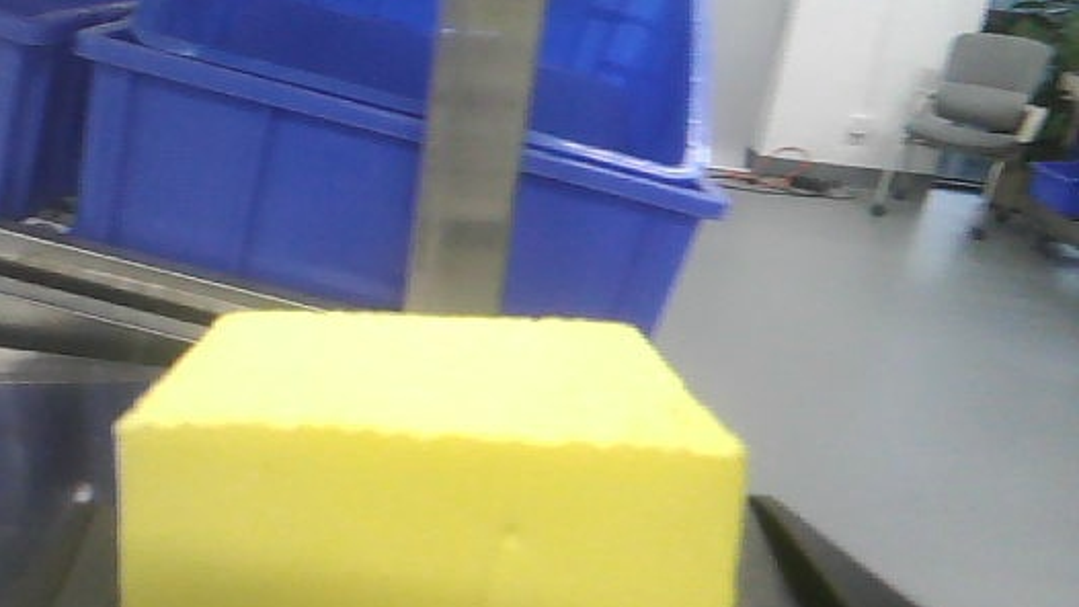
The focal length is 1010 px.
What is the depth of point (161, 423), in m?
0.078
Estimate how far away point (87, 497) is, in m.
0.527
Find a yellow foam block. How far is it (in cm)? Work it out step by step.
Position in the image: (423, 573)
Endpoints: (120, 564), (737, 564)
Size in pixels = 737 - 120 = 617 px
Real size ~ 4.9 cm
Depth = focal length * real size / size in pixels = 1010 * 4.9 / 617 = 8.0 cm
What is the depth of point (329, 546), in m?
0.078
